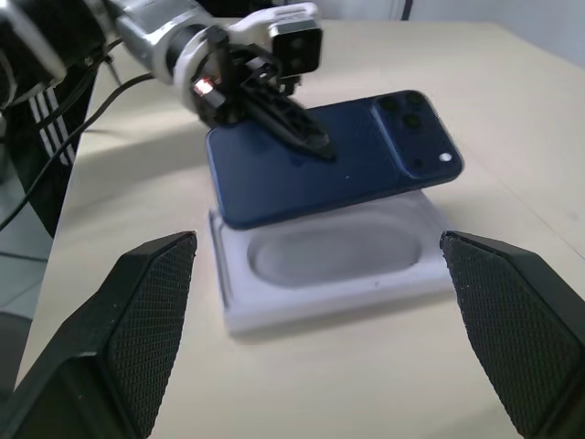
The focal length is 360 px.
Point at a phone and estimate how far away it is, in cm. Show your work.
Location: (395, 148)
Edge pixels: (214, 181), (446, 132)
Span in the image = sqrt((446 - 214)**2 + (181 - 132)**2) = 237 px
Actual span ~ 15.3 cm
Distance = focal length * actual span / span in the image = 360 * 15.3 / 237 = 23.2 cm
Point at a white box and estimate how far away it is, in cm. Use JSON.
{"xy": [362, 255], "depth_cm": 24.9}
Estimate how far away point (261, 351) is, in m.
0.202
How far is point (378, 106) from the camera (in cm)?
24.0
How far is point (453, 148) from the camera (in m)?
0.231
